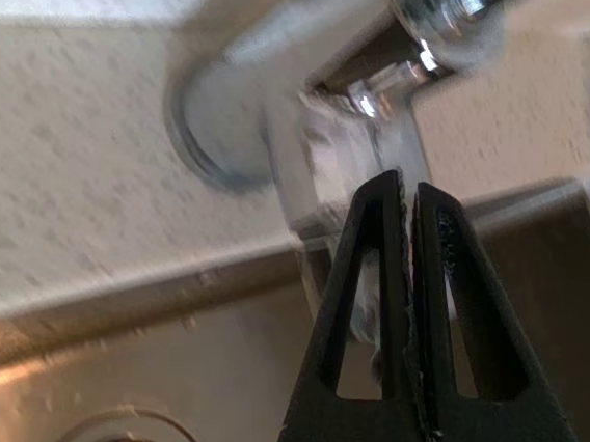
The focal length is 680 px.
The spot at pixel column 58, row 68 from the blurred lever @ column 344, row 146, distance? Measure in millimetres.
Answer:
105
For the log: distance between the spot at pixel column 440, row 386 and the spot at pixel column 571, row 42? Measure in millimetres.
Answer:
399
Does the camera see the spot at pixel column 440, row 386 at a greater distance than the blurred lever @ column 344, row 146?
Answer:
no
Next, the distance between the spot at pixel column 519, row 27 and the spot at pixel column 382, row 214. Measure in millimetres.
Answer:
308
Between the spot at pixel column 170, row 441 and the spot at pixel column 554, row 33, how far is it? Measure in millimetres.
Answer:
358
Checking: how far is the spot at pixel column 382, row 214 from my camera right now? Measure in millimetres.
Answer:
120
